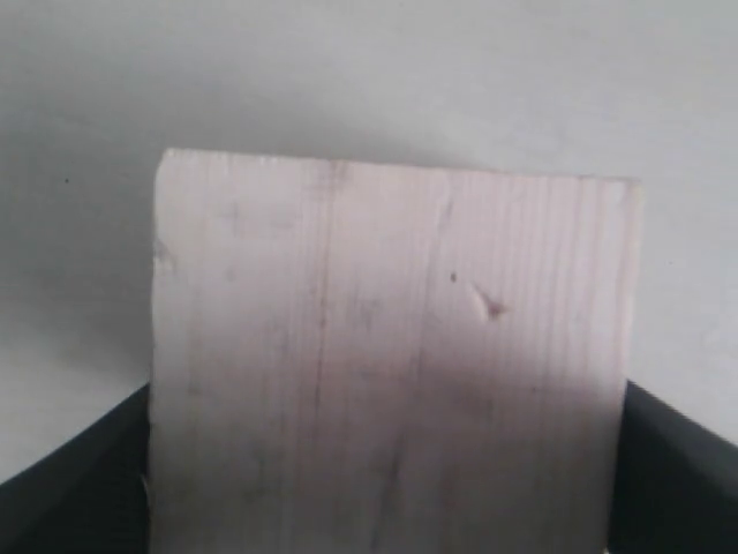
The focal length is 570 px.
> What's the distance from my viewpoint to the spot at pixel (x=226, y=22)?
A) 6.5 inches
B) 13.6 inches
A
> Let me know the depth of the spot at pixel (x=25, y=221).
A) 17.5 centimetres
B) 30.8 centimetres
A
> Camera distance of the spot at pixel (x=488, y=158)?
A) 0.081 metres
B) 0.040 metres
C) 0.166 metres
C
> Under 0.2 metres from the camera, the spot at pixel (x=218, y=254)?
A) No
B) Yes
B
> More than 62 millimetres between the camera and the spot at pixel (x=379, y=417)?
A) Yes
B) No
A
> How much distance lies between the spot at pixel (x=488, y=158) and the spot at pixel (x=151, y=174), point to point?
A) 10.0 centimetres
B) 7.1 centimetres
A
